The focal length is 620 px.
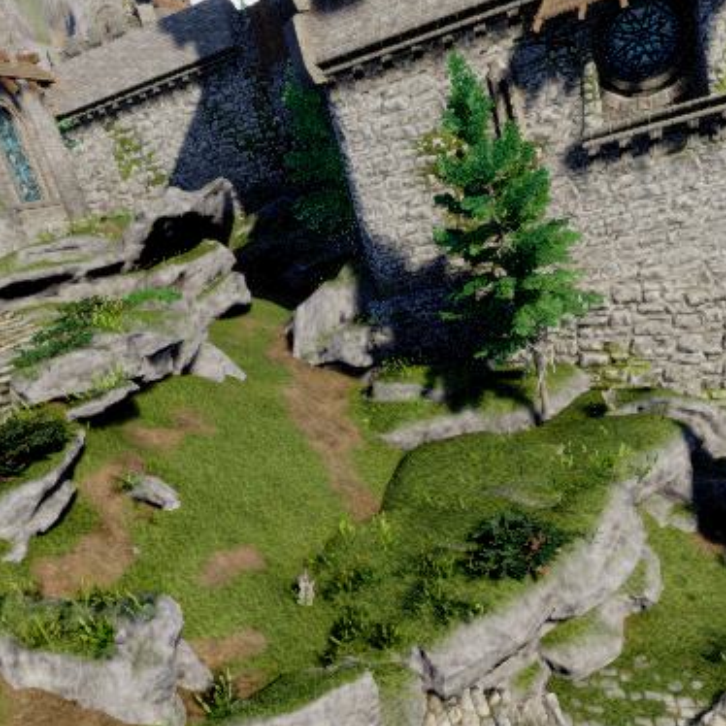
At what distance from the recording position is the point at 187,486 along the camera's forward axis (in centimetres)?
1551

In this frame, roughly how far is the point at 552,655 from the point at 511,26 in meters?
17.7

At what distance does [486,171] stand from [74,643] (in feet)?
47.9

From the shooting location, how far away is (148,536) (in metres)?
13.7

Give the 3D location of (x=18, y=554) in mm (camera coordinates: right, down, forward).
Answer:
(-6776, 3768, 11780)

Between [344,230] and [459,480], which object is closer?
[459,480]

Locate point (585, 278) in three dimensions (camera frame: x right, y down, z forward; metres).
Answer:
(7.48, -2.81, 21.48)

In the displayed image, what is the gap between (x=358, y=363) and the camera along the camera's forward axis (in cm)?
2270

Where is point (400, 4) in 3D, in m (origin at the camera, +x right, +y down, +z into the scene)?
(1.12, -11.03, 19.77)

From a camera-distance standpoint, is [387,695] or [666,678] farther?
[666,678]

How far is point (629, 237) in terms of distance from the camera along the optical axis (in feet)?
68.0

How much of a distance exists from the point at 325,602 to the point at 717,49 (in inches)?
730

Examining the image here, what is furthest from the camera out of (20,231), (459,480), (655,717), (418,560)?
(20,231)

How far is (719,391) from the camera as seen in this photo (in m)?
20.9

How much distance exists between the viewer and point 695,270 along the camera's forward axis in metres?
20.6

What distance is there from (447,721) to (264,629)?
405 cm

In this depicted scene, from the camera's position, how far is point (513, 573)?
1380cm

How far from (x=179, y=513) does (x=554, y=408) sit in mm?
12125

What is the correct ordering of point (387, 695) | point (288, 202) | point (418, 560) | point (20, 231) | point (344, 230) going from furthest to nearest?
point (288, 202) > point (344, 230) > point (20, 231) > point (418, 560) > point (387, 695)

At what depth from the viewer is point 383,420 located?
20.7 m

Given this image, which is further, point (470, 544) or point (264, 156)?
point (264, 156)

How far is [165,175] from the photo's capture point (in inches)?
1500

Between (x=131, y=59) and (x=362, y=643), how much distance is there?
35219mm
